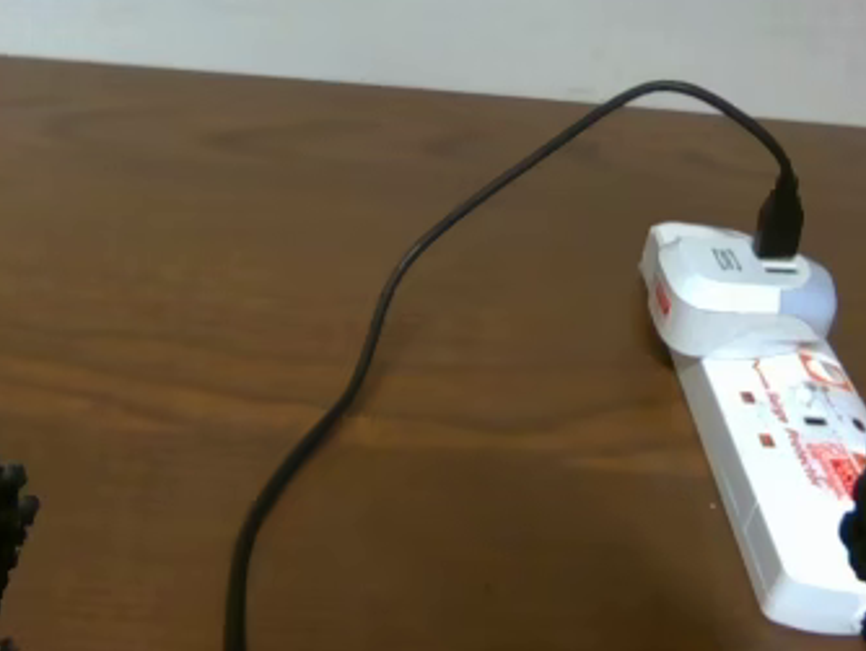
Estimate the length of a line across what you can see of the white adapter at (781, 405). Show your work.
Physical span ≈ 15.4 cm
Edges: (715, 229), (861, 617)
Span in the image = √((861 − 715)² + (617 − 229)²) = 415 px
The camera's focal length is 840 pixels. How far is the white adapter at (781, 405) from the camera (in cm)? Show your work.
Depth = focal length × physical span ÷ span in the image = 840 × 15.4 ÷ 415 = 31.2 cm
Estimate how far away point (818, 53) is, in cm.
59.5
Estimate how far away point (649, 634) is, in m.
0.260
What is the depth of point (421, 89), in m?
0.617
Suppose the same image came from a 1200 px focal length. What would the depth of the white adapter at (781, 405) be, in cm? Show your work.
Depth = focal length × physical span ÷ span in the image = 1200 × 15.4 ÷ 415 = 44.5 cm
